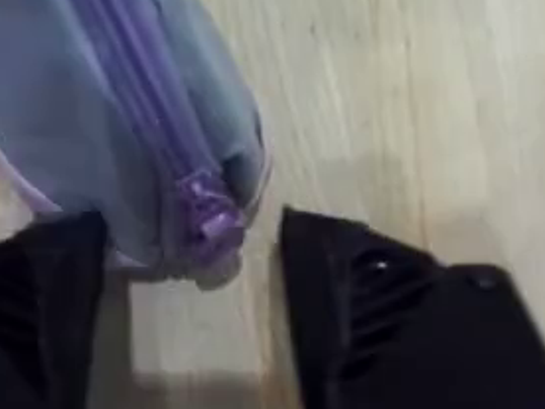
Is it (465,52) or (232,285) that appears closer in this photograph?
(232,285)

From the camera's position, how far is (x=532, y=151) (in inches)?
11.13

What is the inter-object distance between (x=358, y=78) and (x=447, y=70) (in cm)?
3.5

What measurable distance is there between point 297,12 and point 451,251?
0.346 ft

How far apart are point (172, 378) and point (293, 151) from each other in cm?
9.2

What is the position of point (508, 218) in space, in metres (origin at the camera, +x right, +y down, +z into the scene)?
(0.085, 0.005, 0.277)

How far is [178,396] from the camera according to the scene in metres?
0.247

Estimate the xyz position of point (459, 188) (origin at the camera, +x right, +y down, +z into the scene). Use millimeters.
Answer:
(68, -6, 275)

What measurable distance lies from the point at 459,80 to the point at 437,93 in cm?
1.0

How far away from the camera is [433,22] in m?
0.284

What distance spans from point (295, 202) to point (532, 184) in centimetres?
8.9

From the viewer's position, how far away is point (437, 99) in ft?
0.917

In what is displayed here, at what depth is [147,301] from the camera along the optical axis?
0.250 meters

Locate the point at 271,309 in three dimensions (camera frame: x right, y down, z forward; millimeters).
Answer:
(-1, 37, 257)

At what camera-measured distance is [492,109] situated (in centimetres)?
28.3

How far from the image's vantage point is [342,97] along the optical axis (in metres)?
0.273

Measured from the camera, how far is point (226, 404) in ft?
0.819

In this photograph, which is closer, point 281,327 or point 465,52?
point 281,327

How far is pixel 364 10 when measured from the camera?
280 mm

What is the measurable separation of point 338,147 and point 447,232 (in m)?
0.050
